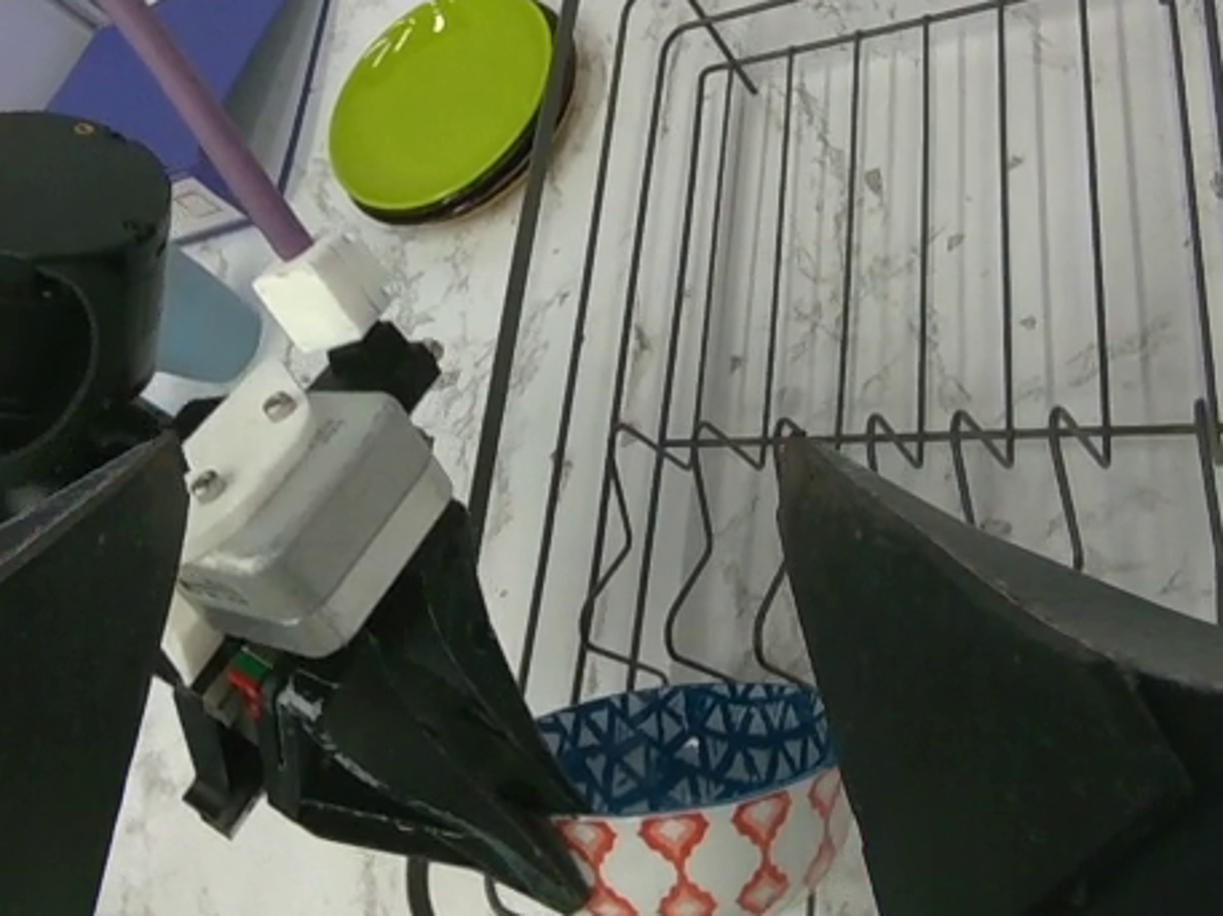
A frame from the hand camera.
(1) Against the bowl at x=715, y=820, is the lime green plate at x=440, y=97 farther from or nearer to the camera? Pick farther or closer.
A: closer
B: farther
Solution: B
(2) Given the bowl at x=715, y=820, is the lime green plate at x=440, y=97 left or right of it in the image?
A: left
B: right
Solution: A
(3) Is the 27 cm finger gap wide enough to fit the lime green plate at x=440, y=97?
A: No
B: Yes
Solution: B
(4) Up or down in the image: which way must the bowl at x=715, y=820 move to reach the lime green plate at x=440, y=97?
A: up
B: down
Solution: A
